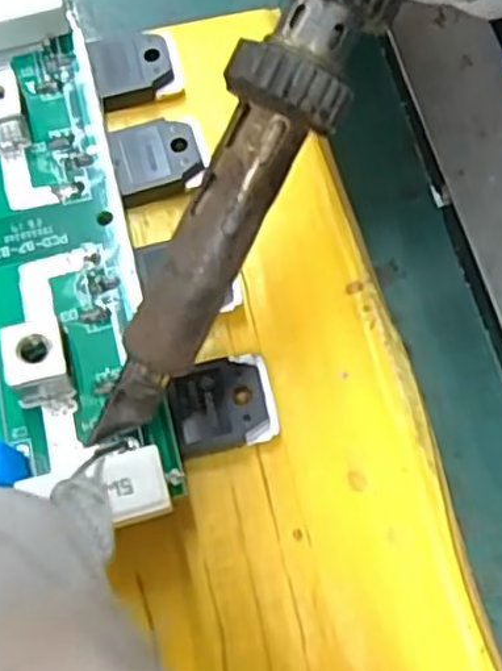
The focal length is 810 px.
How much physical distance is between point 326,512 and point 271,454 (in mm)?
13

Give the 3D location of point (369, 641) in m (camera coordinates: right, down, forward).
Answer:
(0.019, 0.048, 0.136)

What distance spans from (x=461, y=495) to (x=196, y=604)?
5.6 cm

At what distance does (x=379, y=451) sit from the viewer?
0.482ft

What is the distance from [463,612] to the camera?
139 millimetres

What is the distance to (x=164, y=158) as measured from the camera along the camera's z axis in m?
0.155

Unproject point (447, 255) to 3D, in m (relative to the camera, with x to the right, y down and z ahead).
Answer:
(0.042, -0.018, 0.176)

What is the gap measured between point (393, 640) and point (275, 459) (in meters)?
0.034

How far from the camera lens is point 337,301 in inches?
6.10

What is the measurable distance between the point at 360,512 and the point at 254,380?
2.9 cm

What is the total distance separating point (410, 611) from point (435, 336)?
55mm

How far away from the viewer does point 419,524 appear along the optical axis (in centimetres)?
14.3

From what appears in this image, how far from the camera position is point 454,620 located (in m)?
0.138

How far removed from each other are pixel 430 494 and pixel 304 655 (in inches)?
1.34

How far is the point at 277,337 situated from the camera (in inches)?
5.93

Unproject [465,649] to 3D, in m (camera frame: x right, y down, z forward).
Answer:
(0.034, 0.050, 0.137)

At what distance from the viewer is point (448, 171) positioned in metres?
0.176

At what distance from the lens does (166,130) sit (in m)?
0.157
